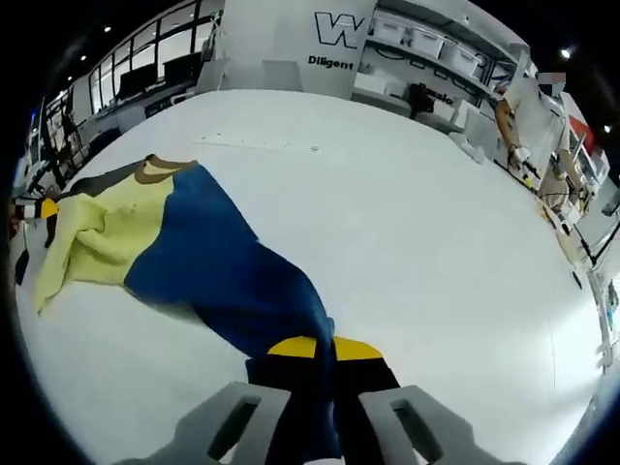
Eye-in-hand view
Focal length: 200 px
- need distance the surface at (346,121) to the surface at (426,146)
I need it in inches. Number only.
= 9.2
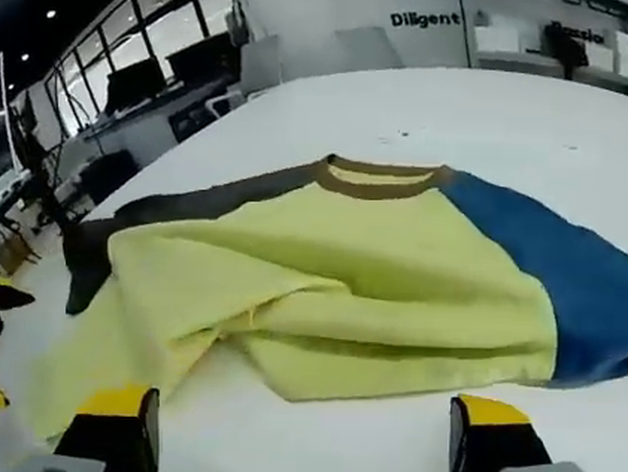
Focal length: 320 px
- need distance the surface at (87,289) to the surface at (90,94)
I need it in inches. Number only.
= 227.2
